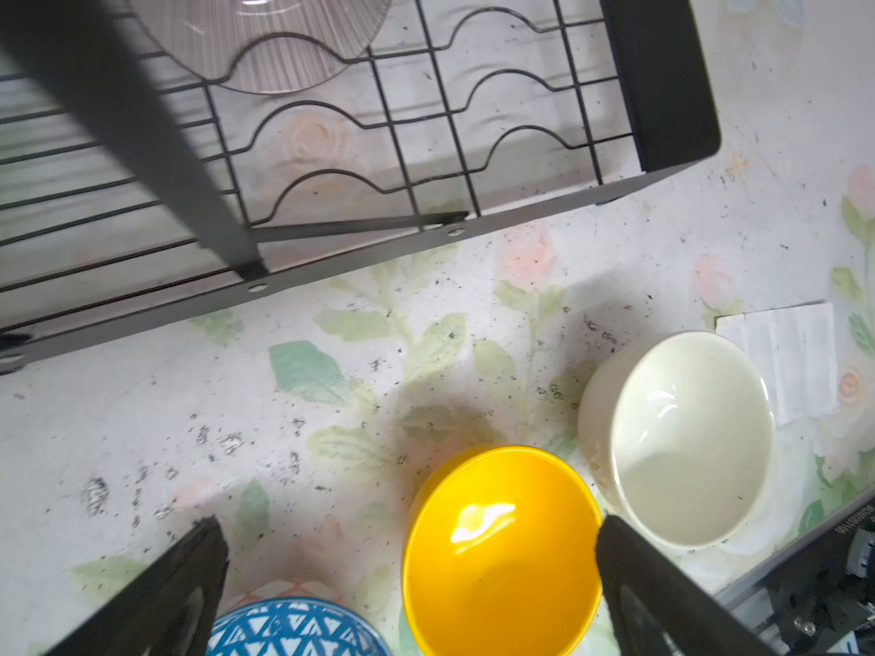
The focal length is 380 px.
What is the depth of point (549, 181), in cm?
26.4
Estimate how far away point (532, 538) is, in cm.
22.9
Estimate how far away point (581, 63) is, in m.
0.270
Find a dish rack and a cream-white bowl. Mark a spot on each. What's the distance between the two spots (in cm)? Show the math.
Dish rack: pixel (52, 148), depth ≈ 19.8 cm
Cream-white bowl: pixel (676, 428), depth ≈ 26.1 cm
Gap in the image plane ≈ 39.9 cm
Depth gap = 26.1 − 19.8 = 6.3 cm
Distance = √(gap in the image plane² + depth gap²) = √(39.9² + 6.3²) = 40.4 cm
